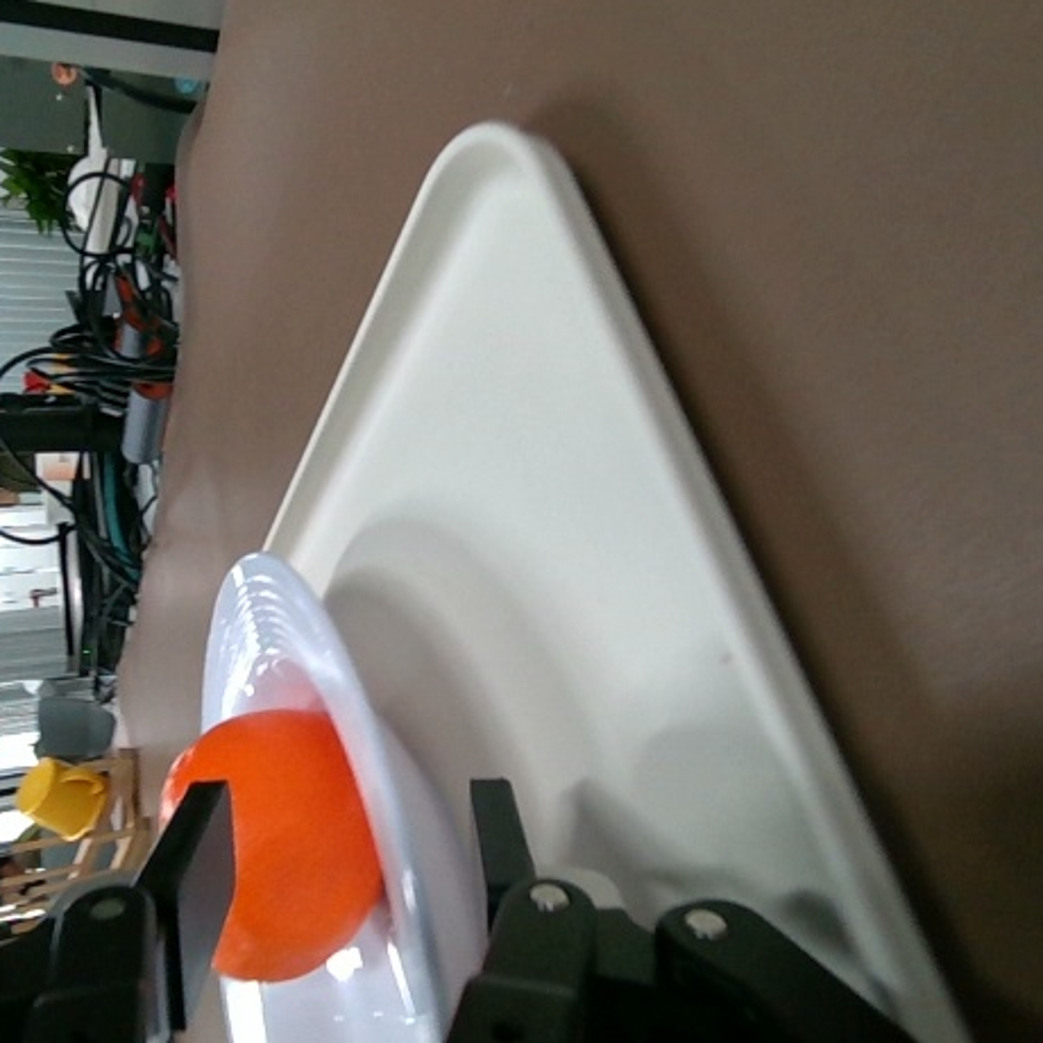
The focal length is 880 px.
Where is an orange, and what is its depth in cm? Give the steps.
Position in the image: (307, 867)
Opposite edges: (230, 719), (317, 964)
Apparent span = √((317 - 230)² + (964 - 719)²) = 260 px
Actual span ≈ 6.8 cm
Distance from the camera = focal length × actual span / apparent span = 880 × 6.8 / 260 = 23.0 cm
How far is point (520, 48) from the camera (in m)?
0.184
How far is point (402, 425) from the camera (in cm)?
23.9
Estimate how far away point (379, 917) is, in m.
0.245
